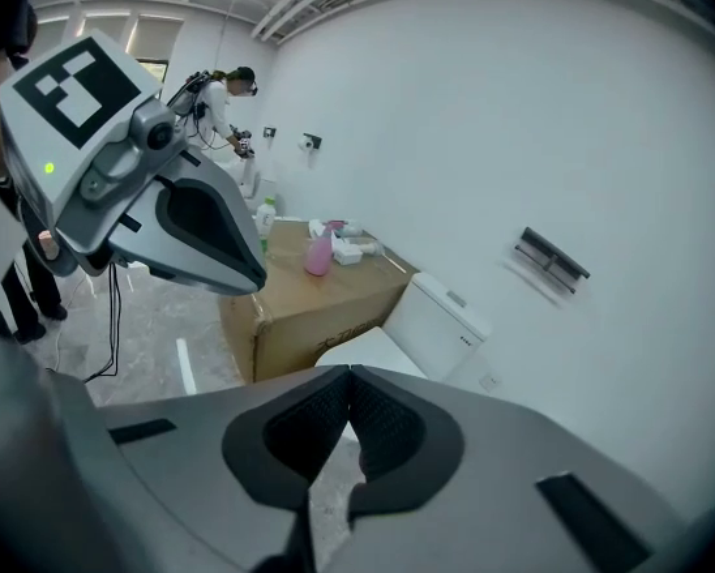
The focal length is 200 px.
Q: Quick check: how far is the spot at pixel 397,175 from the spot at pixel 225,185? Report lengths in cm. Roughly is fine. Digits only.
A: 110
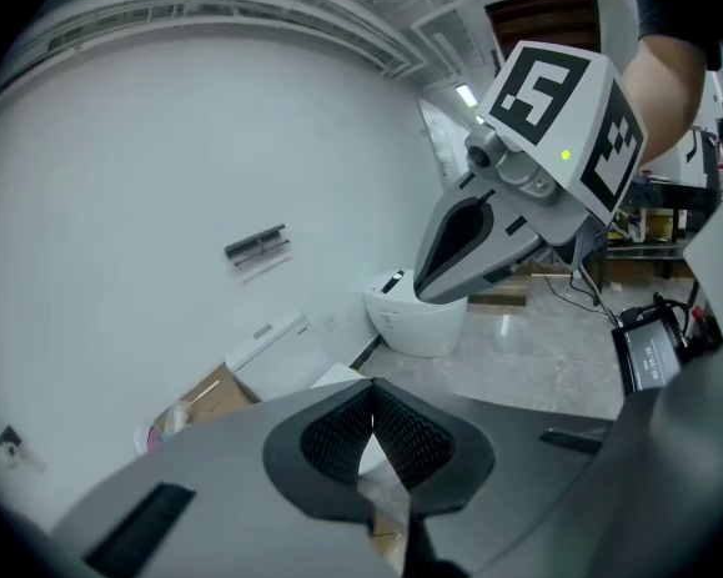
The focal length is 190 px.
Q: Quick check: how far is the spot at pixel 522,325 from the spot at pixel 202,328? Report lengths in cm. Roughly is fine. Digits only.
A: 187
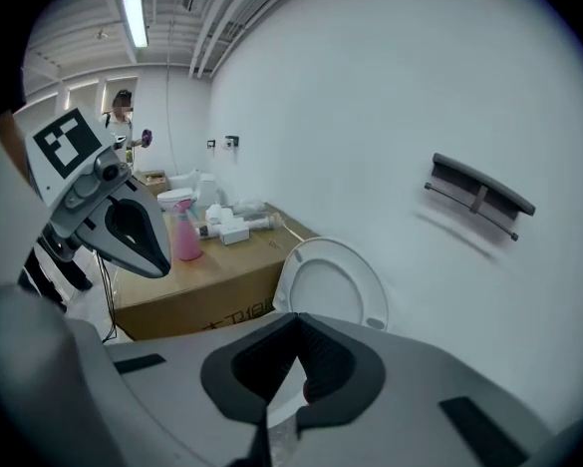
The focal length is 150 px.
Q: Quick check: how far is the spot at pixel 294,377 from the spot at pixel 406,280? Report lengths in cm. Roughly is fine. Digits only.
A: 50
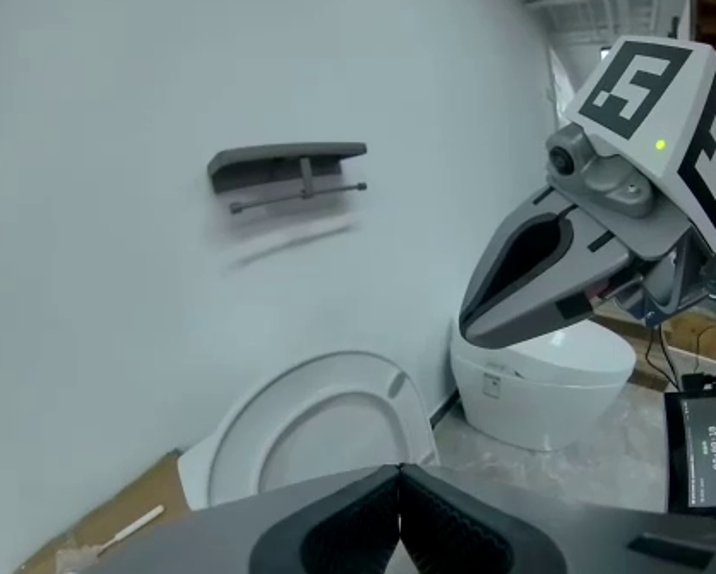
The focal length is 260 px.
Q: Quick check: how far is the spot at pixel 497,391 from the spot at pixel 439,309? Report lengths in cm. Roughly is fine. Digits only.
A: 37
